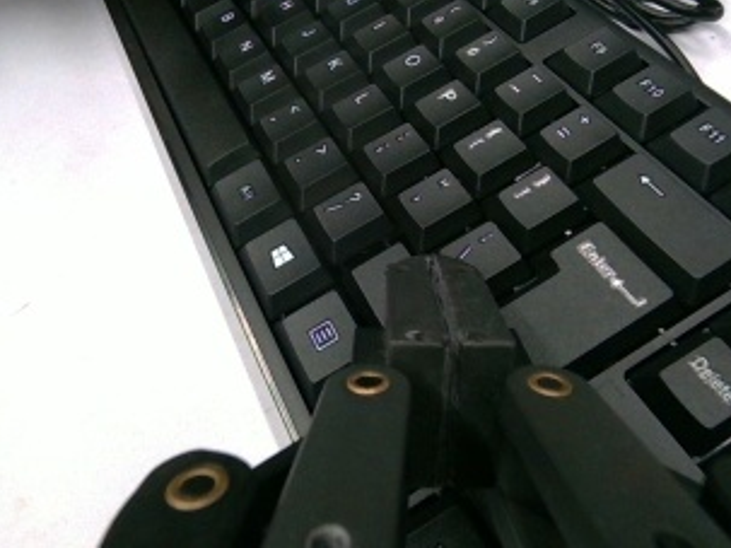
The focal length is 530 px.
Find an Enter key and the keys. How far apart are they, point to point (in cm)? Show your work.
Enter key: at (601, 283), depth ~ 10.7 cm
Keys: at (433, 114), depth ~ 13.9 cm
Gap in the image plane ~ 5.3 cm
Depth gap = 13.9 - 10.7 = 3.2 cm
Straight-line distance = sqrt(gap in the image plane**2 + depth gap**2) = sqrt(5.3**2 + 3.2**2) = 6.2 cm
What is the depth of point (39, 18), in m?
0.24
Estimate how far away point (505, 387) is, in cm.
6.8
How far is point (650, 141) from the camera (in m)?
0.13
